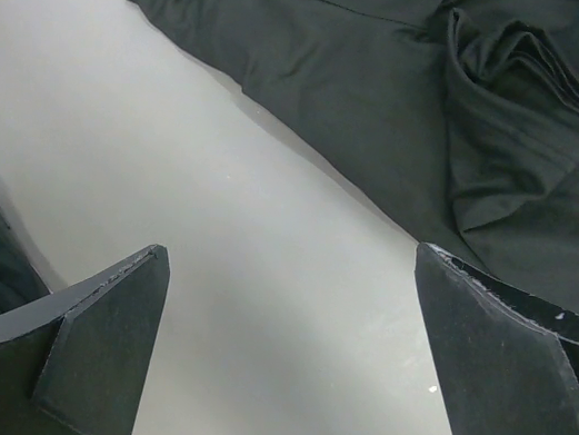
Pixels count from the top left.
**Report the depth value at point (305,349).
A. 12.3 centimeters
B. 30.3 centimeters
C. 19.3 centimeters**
B

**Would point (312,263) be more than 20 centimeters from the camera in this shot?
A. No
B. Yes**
B

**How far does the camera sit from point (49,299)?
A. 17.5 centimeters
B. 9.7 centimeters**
B

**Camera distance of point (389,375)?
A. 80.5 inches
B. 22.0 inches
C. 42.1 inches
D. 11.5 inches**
D

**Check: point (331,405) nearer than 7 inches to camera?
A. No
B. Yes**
A

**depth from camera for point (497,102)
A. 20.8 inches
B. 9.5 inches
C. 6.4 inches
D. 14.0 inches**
B

